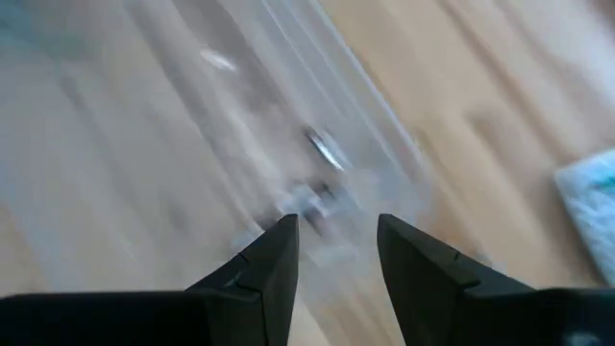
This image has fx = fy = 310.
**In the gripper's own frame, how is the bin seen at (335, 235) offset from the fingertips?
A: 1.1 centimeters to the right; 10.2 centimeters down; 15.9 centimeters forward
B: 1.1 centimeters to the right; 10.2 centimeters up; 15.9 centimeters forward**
A

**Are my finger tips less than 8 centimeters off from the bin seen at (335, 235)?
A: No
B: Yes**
A

